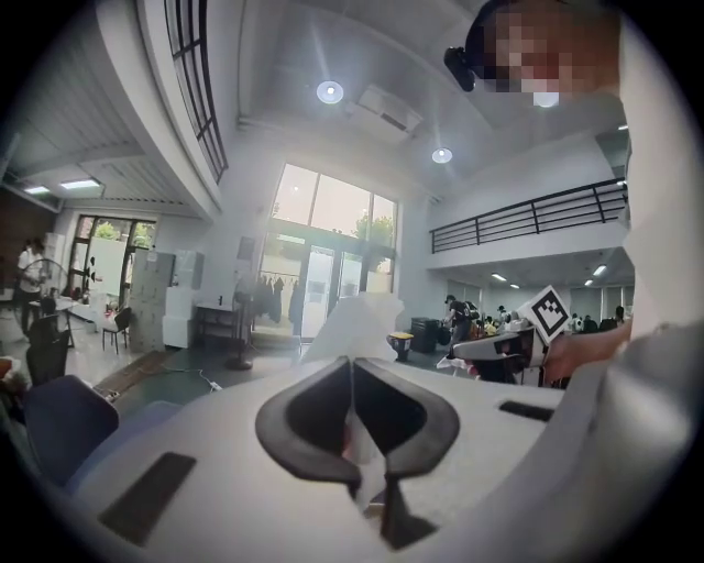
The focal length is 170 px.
Operator: Does point (257, 235) fall at a range of less than 4 m from the camera? True or false?
Robot: True
Operator: How far is point (275, 261) from me, looking through this camera (m)? Leave out the unit.
Robot: 3.52
Operator: Does point (365, 233) fall at a range of less than 3 m from the camera? True or false?
Robot: False
Operator: How far from the camera would you say point (286, 343) is (m)? Leave out the unit.
Robot: 3.36
